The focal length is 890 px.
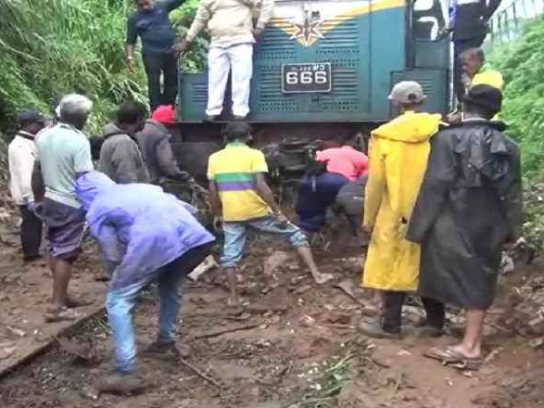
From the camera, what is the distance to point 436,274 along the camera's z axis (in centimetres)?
517

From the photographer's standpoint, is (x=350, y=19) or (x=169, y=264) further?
(x=350, y=19)

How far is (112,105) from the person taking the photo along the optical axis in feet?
46.5

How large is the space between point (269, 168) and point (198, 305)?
2.01 metres

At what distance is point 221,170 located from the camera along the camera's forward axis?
6.87 m

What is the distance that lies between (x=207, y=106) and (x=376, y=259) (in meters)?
4.18

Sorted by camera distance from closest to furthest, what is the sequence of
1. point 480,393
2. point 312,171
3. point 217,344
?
point 480,393
point 217,344
point 312,171

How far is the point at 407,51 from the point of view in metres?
8.68

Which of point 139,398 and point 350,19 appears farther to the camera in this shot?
point 350,19

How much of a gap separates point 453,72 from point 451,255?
3790 millimetres

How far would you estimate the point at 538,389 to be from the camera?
4677mm

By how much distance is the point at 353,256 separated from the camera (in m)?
7.91

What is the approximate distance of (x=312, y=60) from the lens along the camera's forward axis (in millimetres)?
8965

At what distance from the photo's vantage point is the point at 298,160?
8.54 metres

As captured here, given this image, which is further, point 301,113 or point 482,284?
point 301,113

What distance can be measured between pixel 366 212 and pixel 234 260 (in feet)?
5.57

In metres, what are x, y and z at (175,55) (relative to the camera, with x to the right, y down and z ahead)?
(-1.04, -1.60, 9.55)

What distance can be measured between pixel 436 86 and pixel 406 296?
273cm

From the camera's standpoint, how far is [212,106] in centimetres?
892

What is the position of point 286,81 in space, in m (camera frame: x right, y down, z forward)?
(0.15, -1.24, 8.99)

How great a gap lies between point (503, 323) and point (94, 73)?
10.0 metres

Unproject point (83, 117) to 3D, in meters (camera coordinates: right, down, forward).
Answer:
(-1.34, -0.62, 6.31)

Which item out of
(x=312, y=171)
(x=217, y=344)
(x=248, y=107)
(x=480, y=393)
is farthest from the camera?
(x=248, y=107)
